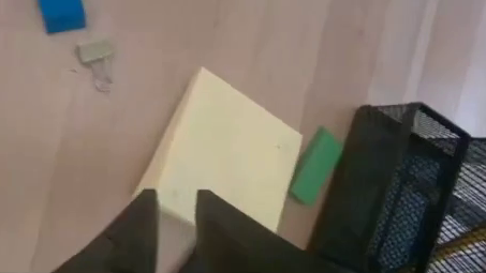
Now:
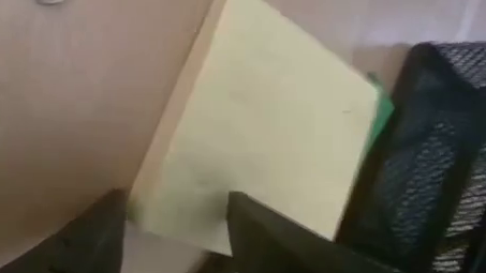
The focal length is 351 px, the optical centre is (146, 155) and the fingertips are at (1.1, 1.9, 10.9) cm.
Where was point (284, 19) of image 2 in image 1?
[233, 89]
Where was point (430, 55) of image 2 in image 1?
[370, 113]
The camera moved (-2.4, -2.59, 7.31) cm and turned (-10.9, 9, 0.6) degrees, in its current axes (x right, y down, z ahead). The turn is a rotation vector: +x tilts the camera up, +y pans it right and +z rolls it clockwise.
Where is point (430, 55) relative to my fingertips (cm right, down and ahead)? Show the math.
Match in image 1: (370, 113)
Lens distortion: small
With the camera's turn undone = (370, 113) rotated by (10.9, -9, -0.6) degrees = (305, 47)
Shift in x = 305 − 430 = -125 px
Pixels from centre = 305 − 146 = 159 px
Depth = (focal length × move right − pixels from centre × move ahead) / shift = (351 × (-2.4) − 159 × 7.31) / (-125) = (-842.4 − 1162.29) / (-125) = -2004.69 / (-125) = 16.0 cm
Right of the camera ≈ 13.2 cm
Down from the camera ≈ -4.7 cm
Offset = (right, down, depth) − fingertips = (13.2, -4.7, 16.0) − (1.1, 1.9, 10.9) = (12.1, -6.6, 5.1) cm
Between the fingers? no
